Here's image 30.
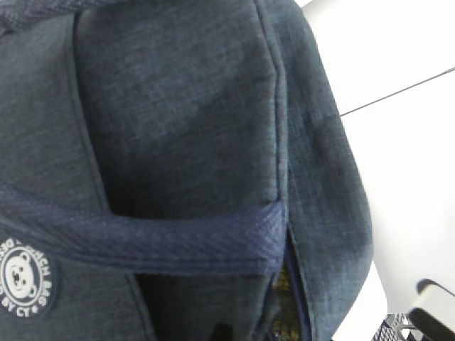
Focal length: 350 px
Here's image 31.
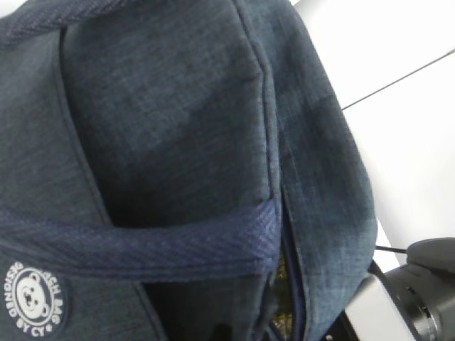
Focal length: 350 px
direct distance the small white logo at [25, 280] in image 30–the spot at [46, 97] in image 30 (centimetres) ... 7
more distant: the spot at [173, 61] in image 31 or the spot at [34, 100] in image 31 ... spot at [34, 100] in image 31
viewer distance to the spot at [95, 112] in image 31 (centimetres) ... 14
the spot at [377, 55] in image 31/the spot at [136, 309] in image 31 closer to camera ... spot at [136, 309] in image 31
